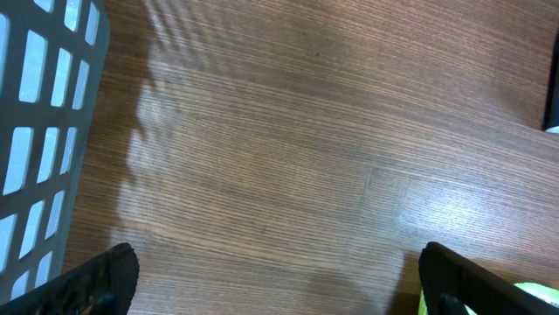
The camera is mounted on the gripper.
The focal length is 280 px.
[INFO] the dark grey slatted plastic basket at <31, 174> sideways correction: Left 12.3 centimetres.
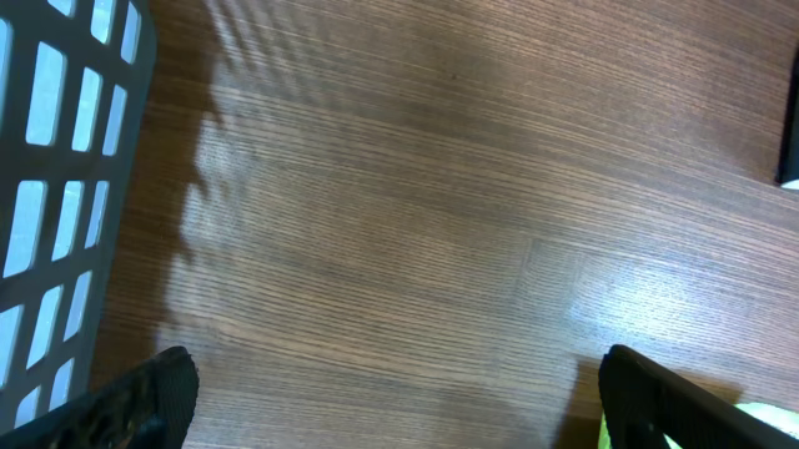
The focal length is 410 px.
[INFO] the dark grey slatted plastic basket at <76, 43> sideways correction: Left 10.7 centimetres.
